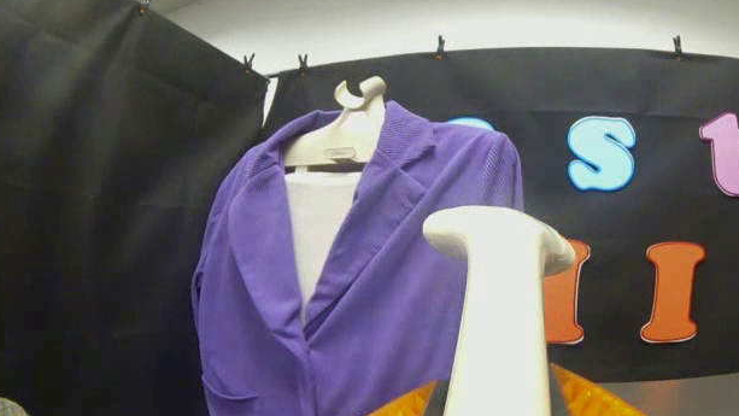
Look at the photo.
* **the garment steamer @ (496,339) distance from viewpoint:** 11 cm
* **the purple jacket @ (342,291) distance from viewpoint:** 43 cm
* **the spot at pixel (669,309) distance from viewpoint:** 78 cm
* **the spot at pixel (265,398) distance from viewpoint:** 44 cm
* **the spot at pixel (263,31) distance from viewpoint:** 226 cm
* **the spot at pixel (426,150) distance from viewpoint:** 45 cm
